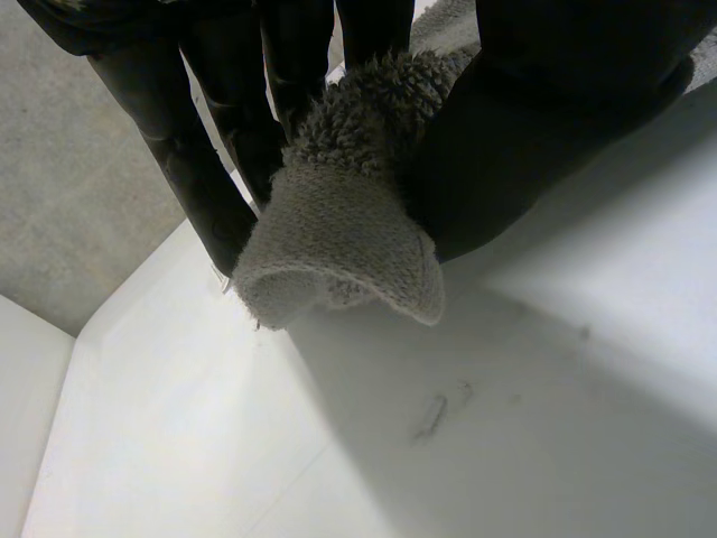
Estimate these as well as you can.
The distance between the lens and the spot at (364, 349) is 19 centimeters.
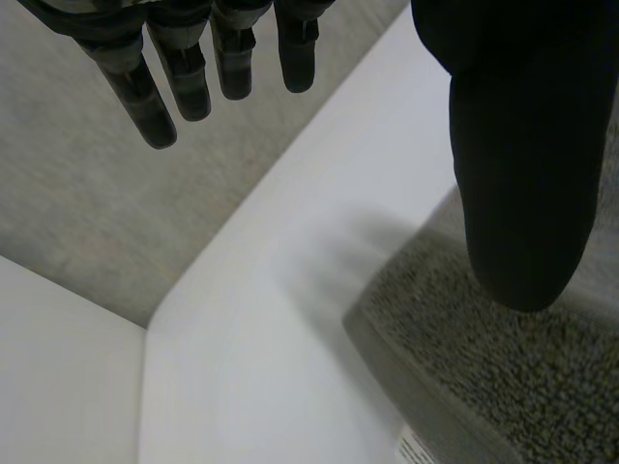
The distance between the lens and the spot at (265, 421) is 24 centimeters.
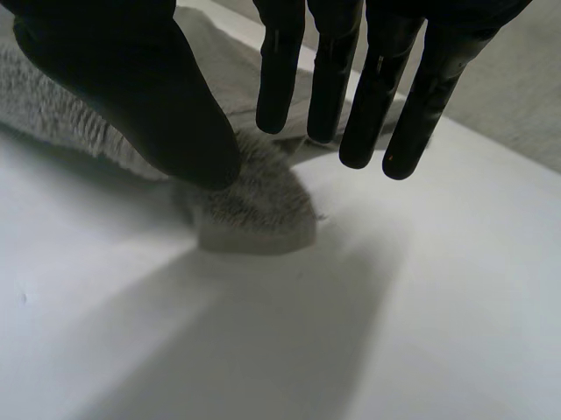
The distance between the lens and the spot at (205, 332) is 13 centimeters.
